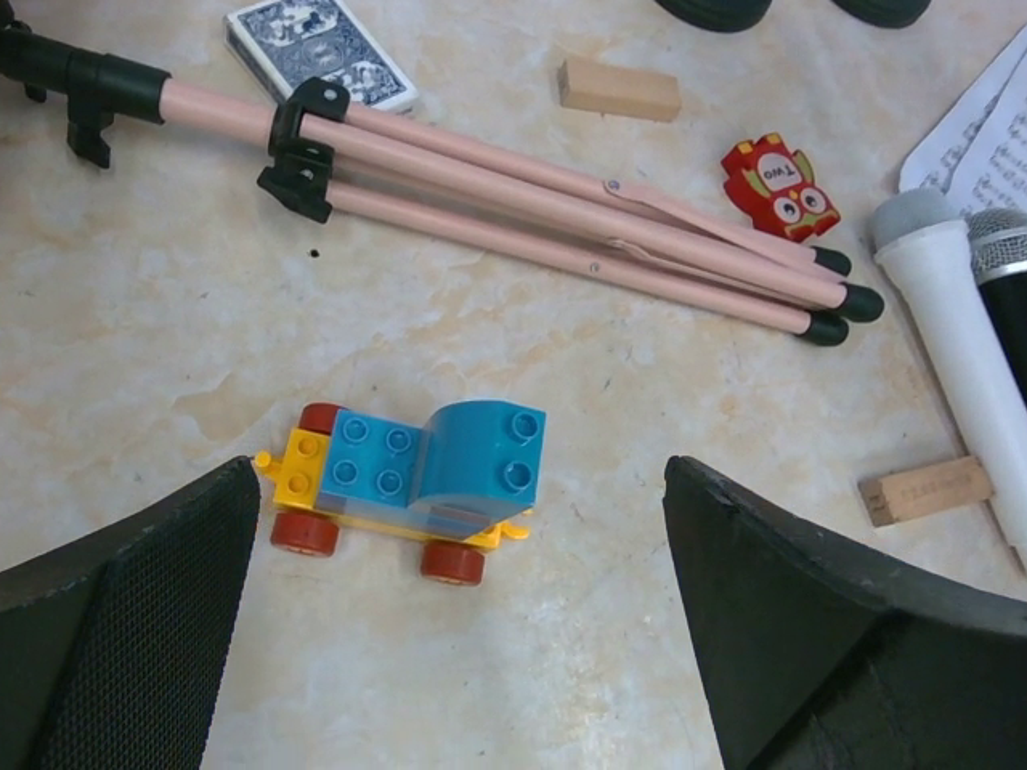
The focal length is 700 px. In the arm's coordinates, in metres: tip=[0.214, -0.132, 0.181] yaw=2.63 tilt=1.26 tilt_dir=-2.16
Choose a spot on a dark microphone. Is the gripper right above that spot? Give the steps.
Dark microphone: pixel (1005, 231)
Where the gripper would land: (369, 572)
Offset right in the picture ~ 0.365 m
Offset up in the picture ~ 0.205 m
Picture right, in the arm's axes = (cos(yaw), sin(yaw)) = (cos(2.63), sin(2.63)) = (-0.872, 0.490)
Picture up, in the arm's axes = (-sin(yaw), cos(yaw)) = (-0.490, -0.872)
Move = offset right * picture right + offset up * picture up = 0.365 * (-0.872, 0.490) + 0.205 * (-0.490, -0.872) = (-0.419, 0.000) m
New position = tip + move = (0.214, -0.132) + (-0.419, 0.000) = (-0.205, -0.132) m
Distance to move = sqrt((-0.419)**2 + 0.000**2) = 0.419 m
Lined up (within 0.02 m)? 0.419 >= 0.02, so no
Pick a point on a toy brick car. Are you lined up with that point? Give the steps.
Toy brick car: pixel (434, 482)
Where the gripper would land: (369, 572)
Offset right in the picture ~ 0.009 m
Offset up in the picture ~ 0.018 m
Picture right, in the arm's axes = (cos(yaw), sin(yaw)) = (cos(2.63), sin(2.63)) = (-0.872, 0.490)
Picture up, in the arm's axes = (-sin(yaw), cos(yaw)) = (-0.490, -0.872)
Move = offset right * picture right + offset up * picture up = 0.009 * (-0.872, 0.490) + 0.018 * (-0.490, -0.872) = (-0.017, -0.011) m
New position = tip + move = (0.214, -0.132) + (-0.017, -0.011) = (0.197, -0.143) m
Distance to move = sqrt((-0.017)**2 + (-0.011)**2) = 0.02025 m
Lined up (within 0.02 m)? 0.02025 >= 0.02, so no
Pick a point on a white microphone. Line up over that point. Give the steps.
White microphone: pixel (920, 233)
Where the gripper would land: (369, 572)
Offset right in the picture ~ 0.307 m
Offset up in the picture ~ 0.199 m
Picture right, in the arm's axes = (cos(yaw), sin(yaw)) = (cos(2.63), sin(2.63)) = (-0.872, 0.490)
Picture up, in the arm's axes = (-sin(yaw), cos(yaw)) = (-0.490, -0.872)
Move = offset right * picture right + offset up * picture up = 0.307 * (-0.872, 0.490) + 0.199 * (-0.490, -0.872) = (-0.365, -0.023) m
New position = tip + move = (0.214, -0.132) + (-0.365, -0.023) = (-0.151, -0.155) m
Distance to move = sqrt((-0.365)**2 + (-0.023)**2) = 0.366 m
Lined up already (within 0.02 m)? 0.366 >= 0.02, so no
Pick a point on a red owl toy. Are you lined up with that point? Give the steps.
Red owl toy: pixel (774, 193)
Where the gripper would land: (369, 572)
Offset right in the picture ~ 0.228 m
Offset up in the picture ~ 0.227 m
Picture right, in the arm's axes = (cos(yaw), sin(yaw)) = (cos(2.63), sin(2.63)) = (-0.872, 0.490)
Picture up, in the arm's axes = (-sin(yaw), cos(yaw)) = (-0.490, -0.872)
Move = offset right * picture right + offset up * picture up = 0.228 * (-0.872, 0.490) + 0.227 * (-0.490, -0.872) = (-0.310, -0.086) m
New position = tip + move = (0.214, -0.132) + (-0.310, -0.086) = (-0.096, -0.218) m
Distance to move = sqrt((-0.310)**2 + (-0.086)**2) = 0.322 m
Lined up (within 0.02 m)? 0.322 >= 0.02, so no
